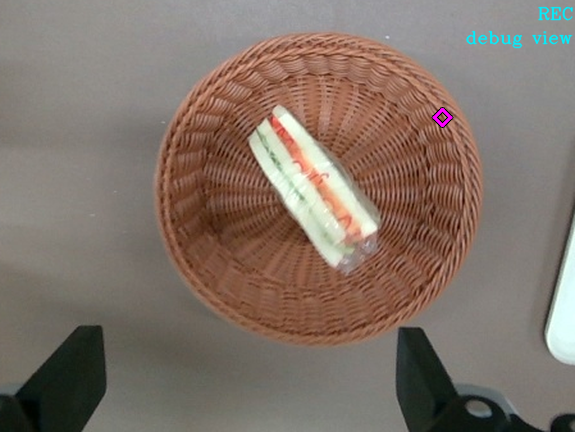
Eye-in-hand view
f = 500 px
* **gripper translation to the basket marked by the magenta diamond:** 14.3 cm to the right, then 5.7 cm up, then 27.4 cm forward
